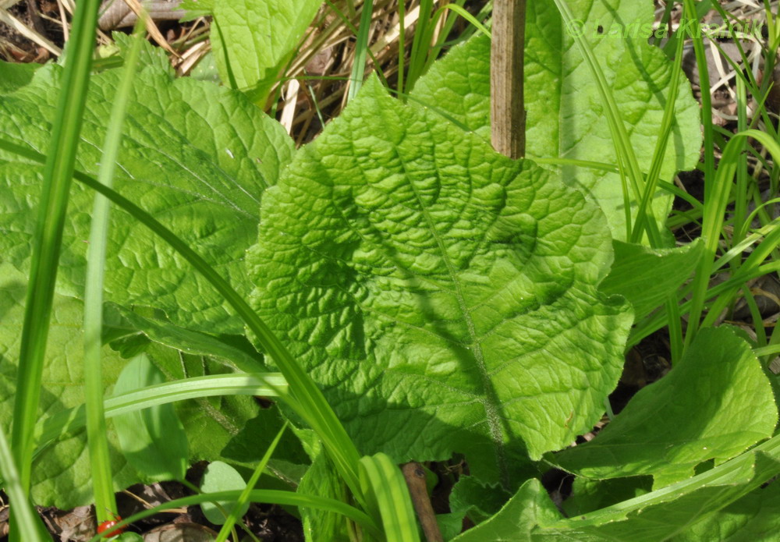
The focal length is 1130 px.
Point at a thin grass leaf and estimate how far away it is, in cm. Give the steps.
Position in the image: (96, 294)
Edge pixels: (100, 520), (139, 17)
Size in the image = √((139 − 100)² + (520 − 17)²) = 505 px
Real size ≈ 20.0 cm
Distance = focal length × real size / size in the image = 1130 × 20.0 / 505 = 44.8 cm
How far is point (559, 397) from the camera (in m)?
0.539
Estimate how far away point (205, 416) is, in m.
0.648
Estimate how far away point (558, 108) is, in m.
0.631
